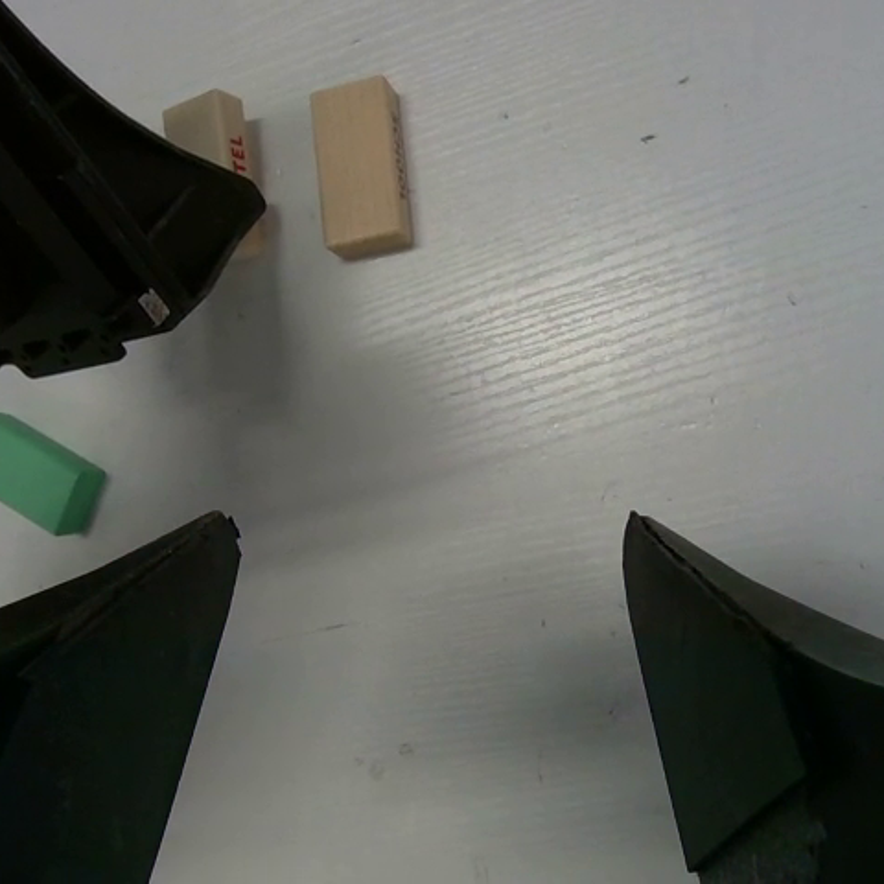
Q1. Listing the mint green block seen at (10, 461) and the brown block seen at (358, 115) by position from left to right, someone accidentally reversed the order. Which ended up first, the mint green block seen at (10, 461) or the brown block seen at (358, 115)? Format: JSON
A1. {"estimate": "the brown block"}

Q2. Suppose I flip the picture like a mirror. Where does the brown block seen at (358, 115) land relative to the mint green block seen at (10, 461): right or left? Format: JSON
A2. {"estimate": "left"}

